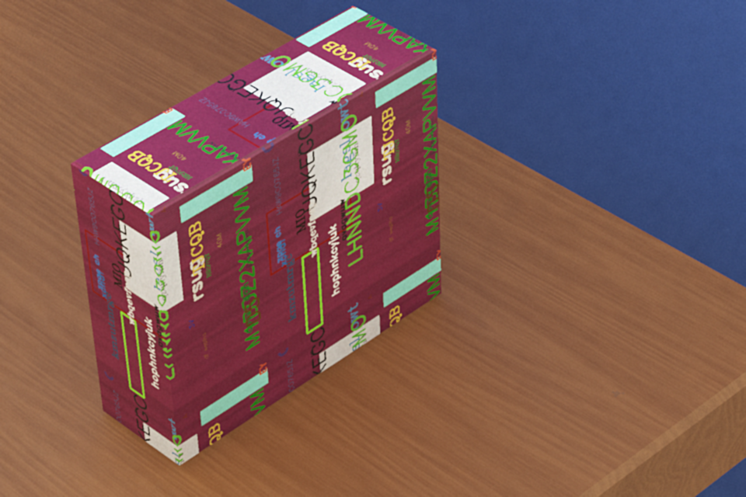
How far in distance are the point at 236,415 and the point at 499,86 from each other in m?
0.210

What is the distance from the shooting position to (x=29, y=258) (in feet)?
2.218

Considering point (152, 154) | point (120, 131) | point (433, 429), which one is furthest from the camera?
point (120, 131)

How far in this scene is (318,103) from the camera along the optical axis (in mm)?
594

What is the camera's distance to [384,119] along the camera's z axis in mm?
608

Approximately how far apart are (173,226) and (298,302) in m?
0.056

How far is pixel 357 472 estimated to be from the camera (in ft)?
1.991

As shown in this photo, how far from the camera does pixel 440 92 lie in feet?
2.676

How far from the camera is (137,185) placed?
0.571m

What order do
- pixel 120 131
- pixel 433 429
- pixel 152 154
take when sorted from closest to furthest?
pixel 152 154, pixel 433 429, pixel 120 131

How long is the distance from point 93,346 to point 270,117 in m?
0.092

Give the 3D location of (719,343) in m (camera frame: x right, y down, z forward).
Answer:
(0.087, 0.024, 0.639)

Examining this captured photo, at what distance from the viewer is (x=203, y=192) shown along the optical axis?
0.572m

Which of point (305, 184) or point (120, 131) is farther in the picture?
point (120, 131)

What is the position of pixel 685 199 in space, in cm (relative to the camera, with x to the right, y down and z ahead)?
(9.2, -1.4, 75.2)

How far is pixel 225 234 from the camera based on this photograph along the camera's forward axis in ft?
1.917

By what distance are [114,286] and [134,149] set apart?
0.033 m

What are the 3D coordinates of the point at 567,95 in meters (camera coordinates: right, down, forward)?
(0.059, -0.046, 0.769)

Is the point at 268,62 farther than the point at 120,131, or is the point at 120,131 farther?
the point at 120,131

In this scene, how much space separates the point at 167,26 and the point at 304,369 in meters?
0.170

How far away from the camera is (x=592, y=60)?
29.66 inches

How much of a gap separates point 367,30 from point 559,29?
5.98 inches
